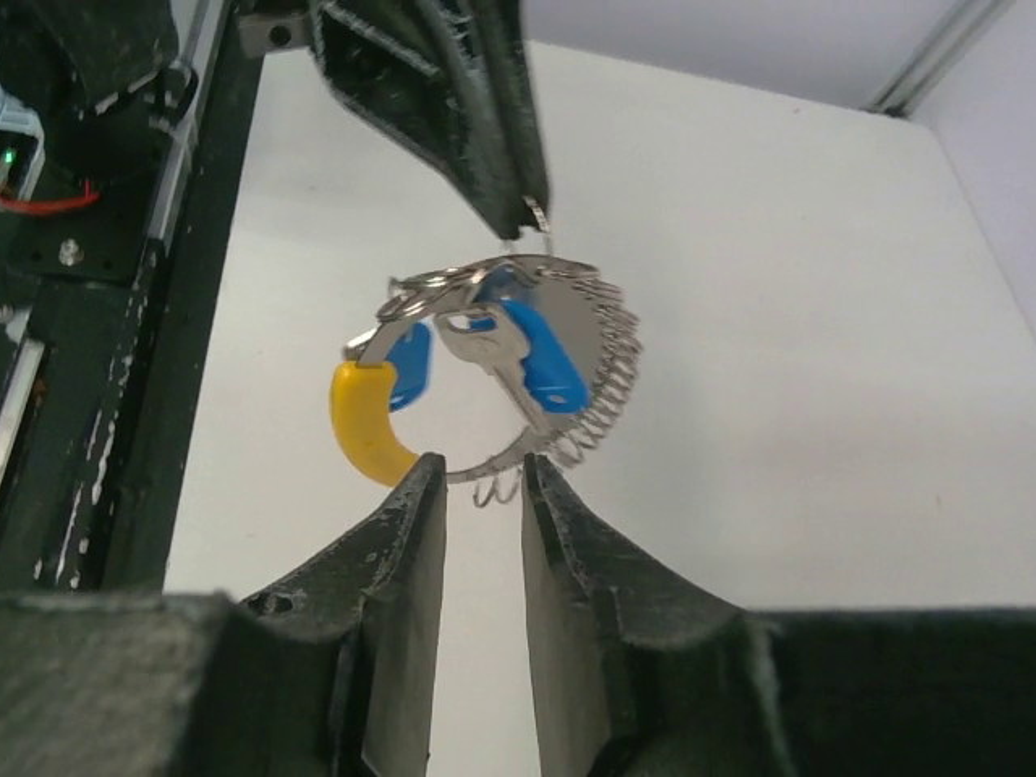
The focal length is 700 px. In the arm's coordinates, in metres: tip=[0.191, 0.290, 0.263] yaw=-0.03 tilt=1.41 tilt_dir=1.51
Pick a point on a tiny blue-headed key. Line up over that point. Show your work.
Tiny blue-headed key: at (411, 352)
Spot straight below the gripper: (383, 656)
Error right in the picture ≈ -0.014 m, ignoring height (the point only appears right of the landing spot because of the viewpoint)
Error up in the picture ≈ 0.043 m
Picture right, in the arm's axes = (cos(yaw), sin(yaw)) = (cos(-0.03), sin(-0.03)) = (1.000, -0.030)
Picture up, in the arm's axes = (-sin(yaw), cos(yaw)) = (0.030, 1.000)
Move = error right * picture right + error up * picture up = -0.014 * (1.000, -0.030) + 0.043 * (0.030, 1.000) = (-0.013, 0.043) m
New position = tip + move = (0.191, 0.290) + (-0.013, 0.043) = (0.178, 0.333) m
Length of the move = sqrt((-0.013)^2 + 0.043^2) = 0.045 m
Lined up to begin with (within 0.02 m)? 0.045 >= 0.02, so no
